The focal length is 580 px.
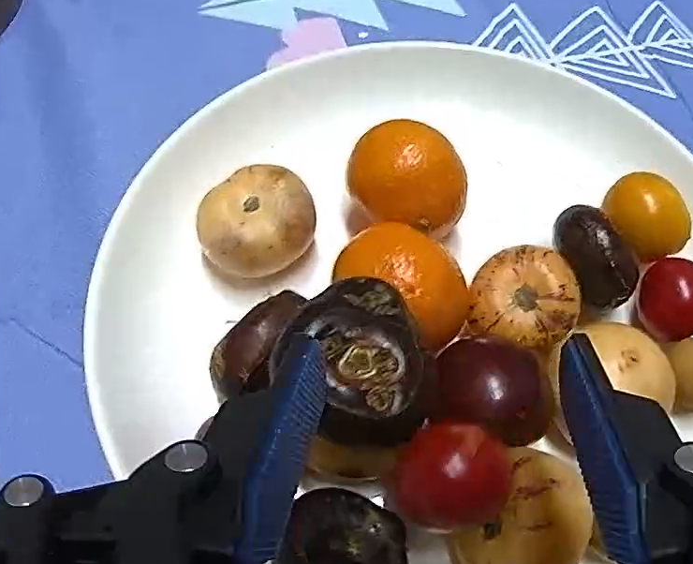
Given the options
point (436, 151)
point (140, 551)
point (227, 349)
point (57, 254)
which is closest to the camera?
point (140, 551)

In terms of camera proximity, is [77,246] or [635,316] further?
[77,246]

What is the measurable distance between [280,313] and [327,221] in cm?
7.3

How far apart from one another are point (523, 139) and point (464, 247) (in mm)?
66

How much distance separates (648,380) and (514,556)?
7.0cm

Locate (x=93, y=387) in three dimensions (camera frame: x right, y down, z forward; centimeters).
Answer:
(-8.1, 3.5, 17.0)

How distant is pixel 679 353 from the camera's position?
0.178 metres

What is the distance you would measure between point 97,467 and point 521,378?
0.154 metres

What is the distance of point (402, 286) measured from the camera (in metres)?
0.176

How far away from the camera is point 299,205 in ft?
0.673

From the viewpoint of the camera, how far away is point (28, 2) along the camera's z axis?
13.67 inches

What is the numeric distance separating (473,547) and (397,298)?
7.5 centimetres

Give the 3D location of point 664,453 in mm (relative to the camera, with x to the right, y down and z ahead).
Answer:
(46, 28, 75)

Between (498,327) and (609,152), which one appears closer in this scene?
(498,327)

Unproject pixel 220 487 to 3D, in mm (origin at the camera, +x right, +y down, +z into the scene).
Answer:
(-19, 30, 79)

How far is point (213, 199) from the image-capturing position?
0.205m

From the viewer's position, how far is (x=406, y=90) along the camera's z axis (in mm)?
255

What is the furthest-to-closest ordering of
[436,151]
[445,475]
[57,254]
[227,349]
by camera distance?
1. [57,254]
2. [436,151]
3. [227,349]
4. [445,475]

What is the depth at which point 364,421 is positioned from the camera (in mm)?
140

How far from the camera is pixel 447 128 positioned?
25.7 cm

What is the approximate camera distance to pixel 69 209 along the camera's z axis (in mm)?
252

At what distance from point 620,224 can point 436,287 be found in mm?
82

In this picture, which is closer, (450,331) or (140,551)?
(140,551)
